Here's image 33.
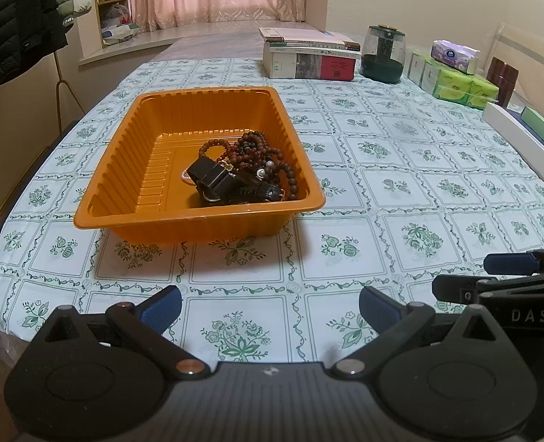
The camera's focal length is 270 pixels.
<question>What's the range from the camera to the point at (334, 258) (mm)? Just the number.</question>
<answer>245</answer>
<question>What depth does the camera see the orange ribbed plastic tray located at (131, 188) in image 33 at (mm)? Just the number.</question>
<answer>273</answer>
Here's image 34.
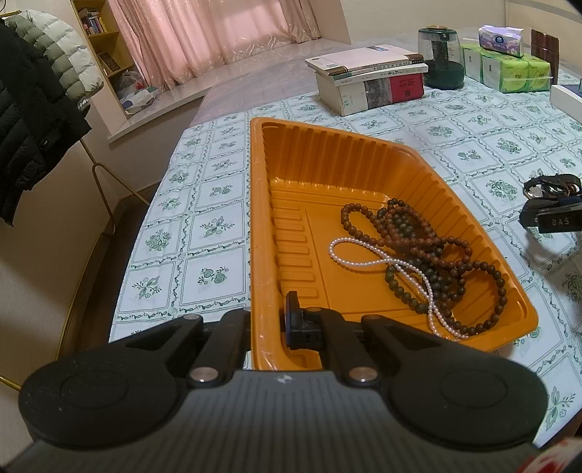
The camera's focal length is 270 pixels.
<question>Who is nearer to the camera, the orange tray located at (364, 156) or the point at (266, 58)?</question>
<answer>orange tray located at (364, 156)</answer>
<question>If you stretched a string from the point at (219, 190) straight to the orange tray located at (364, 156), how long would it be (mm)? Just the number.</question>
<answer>237</answer>
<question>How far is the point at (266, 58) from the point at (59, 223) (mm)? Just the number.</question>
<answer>1432</answer>
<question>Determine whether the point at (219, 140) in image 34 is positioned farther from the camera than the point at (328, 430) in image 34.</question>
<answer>yes</answer>
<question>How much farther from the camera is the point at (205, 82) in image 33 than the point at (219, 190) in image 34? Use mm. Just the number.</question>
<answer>125</answer>
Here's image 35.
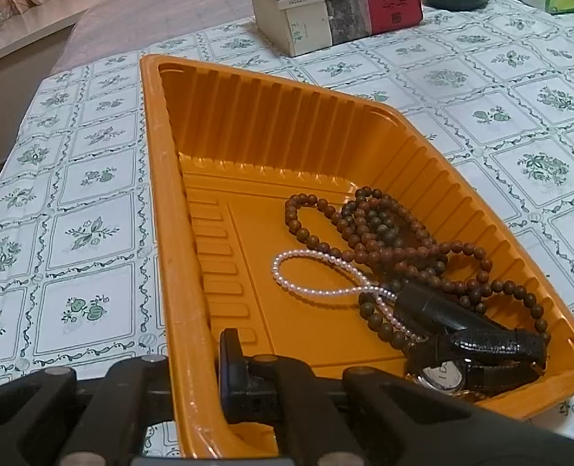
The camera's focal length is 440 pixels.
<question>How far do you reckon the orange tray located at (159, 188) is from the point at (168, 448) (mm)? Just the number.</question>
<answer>147</answer>
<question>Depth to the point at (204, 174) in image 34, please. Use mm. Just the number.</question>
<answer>477</answer>
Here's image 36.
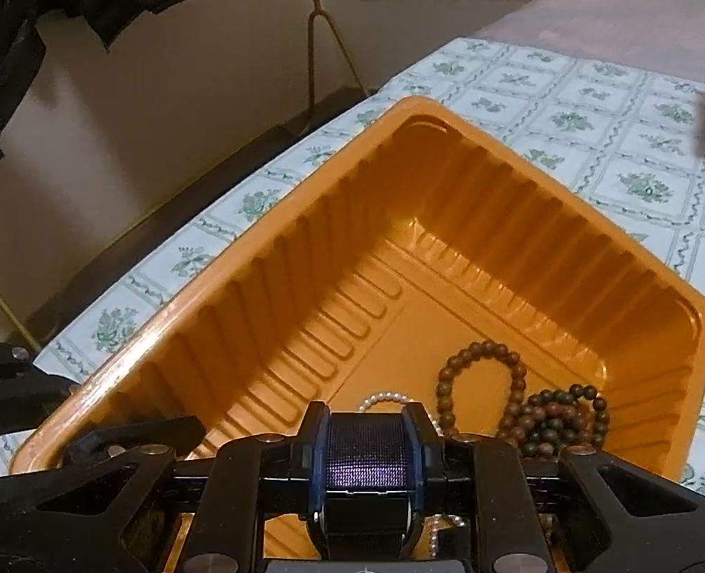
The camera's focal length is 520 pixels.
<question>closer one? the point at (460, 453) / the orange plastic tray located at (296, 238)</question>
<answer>point at (460, 453)</answer>
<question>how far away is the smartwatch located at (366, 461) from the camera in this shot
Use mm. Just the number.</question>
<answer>94</answer>
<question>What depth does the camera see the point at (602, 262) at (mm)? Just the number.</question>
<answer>251</answer>
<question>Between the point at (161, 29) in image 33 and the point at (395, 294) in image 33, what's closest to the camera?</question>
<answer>point at (395, 294) in image 33</answer>
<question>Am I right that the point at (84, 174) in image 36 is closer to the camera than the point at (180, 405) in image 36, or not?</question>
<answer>no</answer>
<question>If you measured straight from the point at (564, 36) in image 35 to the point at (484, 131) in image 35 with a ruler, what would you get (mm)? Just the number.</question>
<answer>294</answer>
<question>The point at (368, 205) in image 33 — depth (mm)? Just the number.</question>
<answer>293</answer>
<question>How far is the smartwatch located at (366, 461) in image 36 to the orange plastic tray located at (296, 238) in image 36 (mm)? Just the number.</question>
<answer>134</answer>
